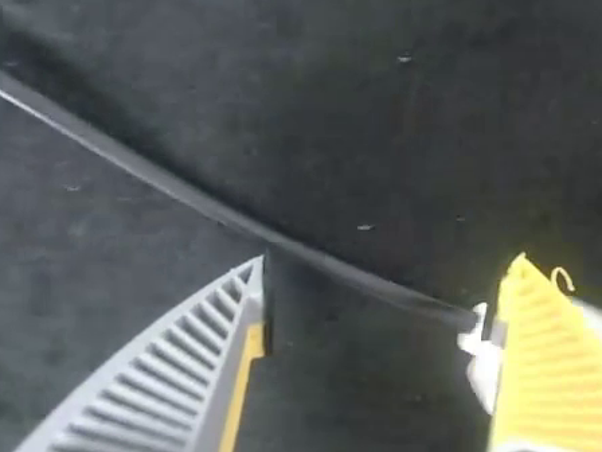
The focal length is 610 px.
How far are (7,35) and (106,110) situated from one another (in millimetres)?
24

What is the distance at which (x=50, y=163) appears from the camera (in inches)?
5.22

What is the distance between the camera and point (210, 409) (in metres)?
0.091

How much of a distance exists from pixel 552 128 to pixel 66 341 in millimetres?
120

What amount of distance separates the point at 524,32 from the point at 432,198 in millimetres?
42

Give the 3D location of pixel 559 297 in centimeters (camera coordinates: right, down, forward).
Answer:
(4.7, 1.3, 11.0)

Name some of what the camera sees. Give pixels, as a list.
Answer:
- thin black cord [159, 179]

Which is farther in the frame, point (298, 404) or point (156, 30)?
point (298, 404)

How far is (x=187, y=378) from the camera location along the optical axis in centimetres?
9.6

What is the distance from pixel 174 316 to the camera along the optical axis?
4.26 inches

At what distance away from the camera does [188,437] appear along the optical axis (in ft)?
0.281

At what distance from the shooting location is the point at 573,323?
0.339 feet

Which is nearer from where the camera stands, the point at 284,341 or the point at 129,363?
the point at 129,363

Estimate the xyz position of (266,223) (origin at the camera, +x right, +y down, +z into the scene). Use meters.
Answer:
(-0.008, 0.000, 0.138)

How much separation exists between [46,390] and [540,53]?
135 mm

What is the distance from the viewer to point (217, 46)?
12.8cm

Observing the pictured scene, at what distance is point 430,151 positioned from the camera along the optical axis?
0.444 ft
